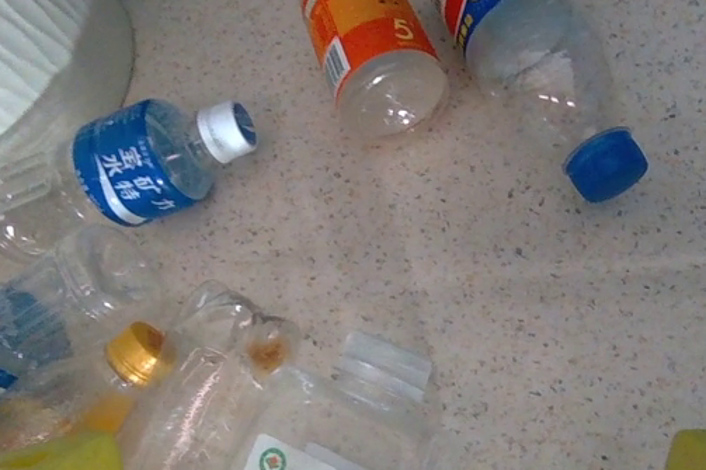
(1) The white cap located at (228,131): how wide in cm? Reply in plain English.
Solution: The width across the white cap located at (228,131) works out to 2.9 centimetres.
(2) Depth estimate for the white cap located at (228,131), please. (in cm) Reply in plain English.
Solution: As far as I can tell, the white cap located at (228,131) is 29.3 centimetres from the camera.
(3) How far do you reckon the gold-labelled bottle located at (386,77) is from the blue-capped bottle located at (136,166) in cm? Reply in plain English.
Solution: The blue-capped bottle located at (136,166) lies at a distance from the gold-labelled bottle located at (386,77) of about 13.7 centimetres.
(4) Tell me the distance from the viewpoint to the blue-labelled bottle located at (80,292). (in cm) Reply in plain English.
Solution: The estimated depth of the blue-labelled bottle located at (80,292) from the camera is 27.0 centimetres.
